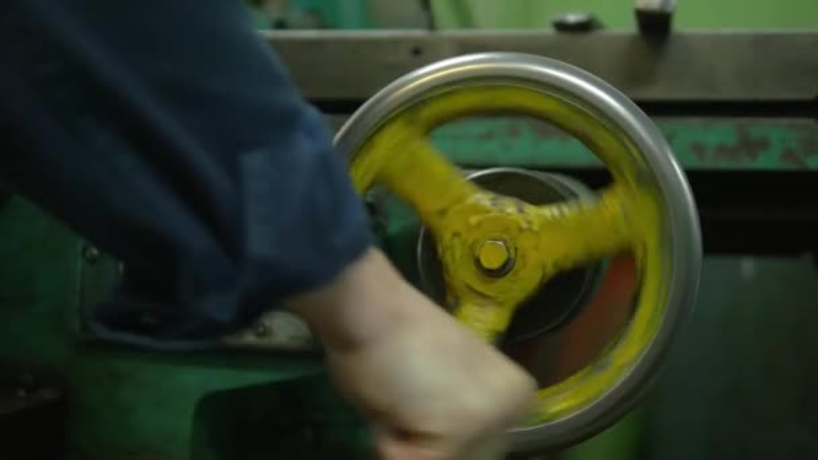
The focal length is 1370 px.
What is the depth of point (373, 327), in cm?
60.6
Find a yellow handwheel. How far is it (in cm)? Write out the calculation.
Position in the image: (549, 233)
Endpoints: (420, 69), (657, 365)
Size in pixels = sqrt((657 - 420)^2 + (365 - 69)^2) = 379 px
Real size: about 23.5 cm
Distance from the camera = focal length * real size / size in pixels = 1370 * 23.5 / 379 = 84.9 cm
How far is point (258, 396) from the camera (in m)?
1.009
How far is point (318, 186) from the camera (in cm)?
57.3
